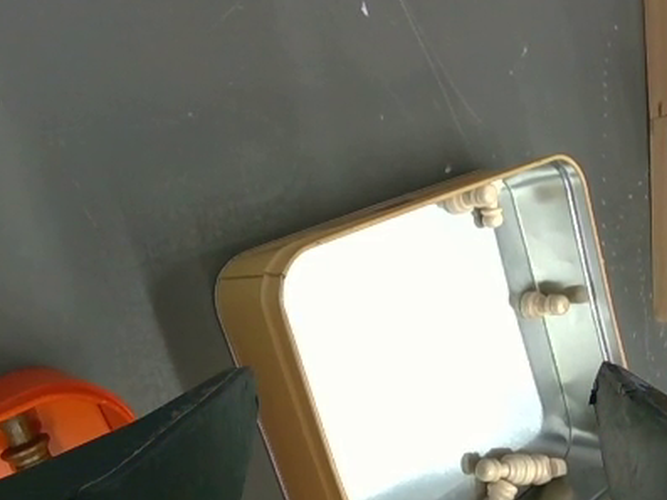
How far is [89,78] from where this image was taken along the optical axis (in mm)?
259

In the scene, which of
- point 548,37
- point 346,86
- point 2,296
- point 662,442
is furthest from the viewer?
point 548,37

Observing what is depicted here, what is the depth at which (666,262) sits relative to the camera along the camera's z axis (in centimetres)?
43.4

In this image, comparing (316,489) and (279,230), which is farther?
(279,230)

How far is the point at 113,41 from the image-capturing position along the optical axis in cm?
26.5

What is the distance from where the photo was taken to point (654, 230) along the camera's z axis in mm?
442

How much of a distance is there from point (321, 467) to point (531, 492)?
6.57 inches

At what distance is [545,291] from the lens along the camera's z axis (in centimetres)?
36.1

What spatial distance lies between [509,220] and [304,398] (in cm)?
17.5

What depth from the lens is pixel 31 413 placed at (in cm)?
23.0

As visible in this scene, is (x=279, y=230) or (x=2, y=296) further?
(x=279, y=230)

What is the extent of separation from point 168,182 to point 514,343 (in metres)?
0.21

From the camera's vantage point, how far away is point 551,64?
0.40m

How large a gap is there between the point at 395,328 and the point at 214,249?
0.317 feet

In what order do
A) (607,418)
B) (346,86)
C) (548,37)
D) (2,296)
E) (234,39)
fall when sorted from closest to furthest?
1. (607,418)
2. (2,296)
3. (234,39)
4. (346,86)
5. (548,37)

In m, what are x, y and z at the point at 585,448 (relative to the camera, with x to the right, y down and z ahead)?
(0.147, 0.116, 0.362)

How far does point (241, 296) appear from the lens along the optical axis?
0.25m

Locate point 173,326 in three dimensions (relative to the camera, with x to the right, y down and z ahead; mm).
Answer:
(-62, 31, 268)

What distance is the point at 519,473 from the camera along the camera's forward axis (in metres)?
0.33

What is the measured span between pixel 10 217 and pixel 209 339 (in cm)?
8.3

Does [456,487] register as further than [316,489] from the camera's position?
Yes

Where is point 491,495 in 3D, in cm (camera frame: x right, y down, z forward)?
(8.3, 13.1, 33.2)

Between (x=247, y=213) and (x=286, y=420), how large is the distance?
0.09 meters
